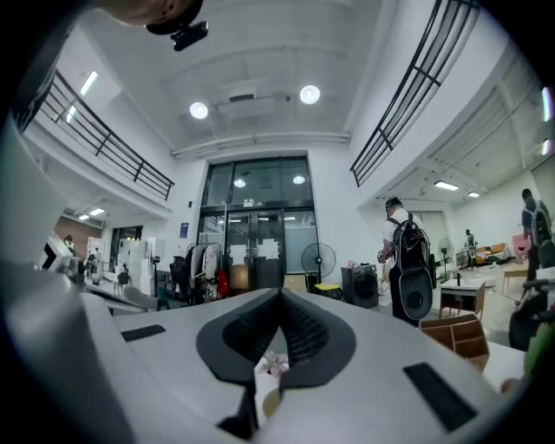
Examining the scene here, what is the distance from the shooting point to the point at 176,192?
388.9 cm

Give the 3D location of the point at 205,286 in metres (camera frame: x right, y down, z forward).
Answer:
(-1.820, 1.473, 2.758)

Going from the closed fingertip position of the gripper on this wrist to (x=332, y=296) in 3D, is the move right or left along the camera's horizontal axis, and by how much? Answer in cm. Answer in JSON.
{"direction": "right", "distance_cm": 95.6}

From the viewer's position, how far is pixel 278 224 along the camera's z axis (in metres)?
3.79

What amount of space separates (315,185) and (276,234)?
1.88 metres

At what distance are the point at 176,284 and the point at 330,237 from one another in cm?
369.1

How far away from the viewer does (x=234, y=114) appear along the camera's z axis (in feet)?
10.62

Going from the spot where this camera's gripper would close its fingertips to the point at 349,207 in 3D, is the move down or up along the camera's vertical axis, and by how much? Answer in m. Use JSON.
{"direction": "up", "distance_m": 0.573}

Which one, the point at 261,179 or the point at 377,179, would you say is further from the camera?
the point at 261,179

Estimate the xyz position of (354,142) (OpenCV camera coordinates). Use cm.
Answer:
(236.1, -269.6, 353.5)

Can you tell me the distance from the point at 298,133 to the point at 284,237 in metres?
3.39

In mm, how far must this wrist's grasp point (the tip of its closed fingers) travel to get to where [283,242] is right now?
3543

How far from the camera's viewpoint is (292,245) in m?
3.64

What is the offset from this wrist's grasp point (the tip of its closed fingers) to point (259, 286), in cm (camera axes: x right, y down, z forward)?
(-58.6, 161.7, 328.2)

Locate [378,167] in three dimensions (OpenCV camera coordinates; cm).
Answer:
(216.2, -129.1, 240.2)

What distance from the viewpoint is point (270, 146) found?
4.16 m

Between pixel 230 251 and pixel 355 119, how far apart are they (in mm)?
5606

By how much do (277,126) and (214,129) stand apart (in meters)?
2.26

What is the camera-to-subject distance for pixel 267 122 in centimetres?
389.4

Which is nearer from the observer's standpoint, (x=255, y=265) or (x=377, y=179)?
(x=377, y=179)

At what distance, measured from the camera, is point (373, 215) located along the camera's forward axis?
3453mm

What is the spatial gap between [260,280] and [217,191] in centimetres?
328.1

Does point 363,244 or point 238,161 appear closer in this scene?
point 363,244

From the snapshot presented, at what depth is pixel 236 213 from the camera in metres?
3.93

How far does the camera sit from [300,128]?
4.01 metres
